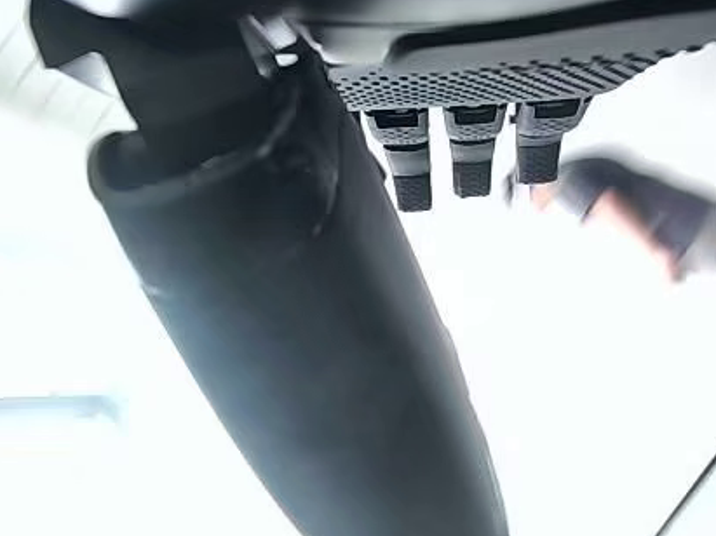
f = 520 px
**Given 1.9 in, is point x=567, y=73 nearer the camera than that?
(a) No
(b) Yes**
a

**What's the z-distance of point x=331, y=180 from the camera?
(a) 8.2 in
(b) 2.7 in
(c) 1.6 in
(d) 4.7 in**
b

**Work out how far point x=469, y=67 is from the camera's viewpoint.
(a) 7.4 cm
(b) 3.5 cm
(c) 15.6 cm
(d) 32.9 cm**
a

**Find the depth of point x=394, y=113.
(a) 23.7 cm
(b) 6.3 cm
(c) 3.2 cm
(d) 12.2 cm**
d

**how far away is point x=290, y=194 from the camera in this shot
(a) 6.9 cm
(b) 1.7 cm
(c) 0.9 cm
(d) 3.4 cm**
a

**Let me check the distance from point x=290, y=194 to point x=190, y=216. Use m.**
0.013 m.

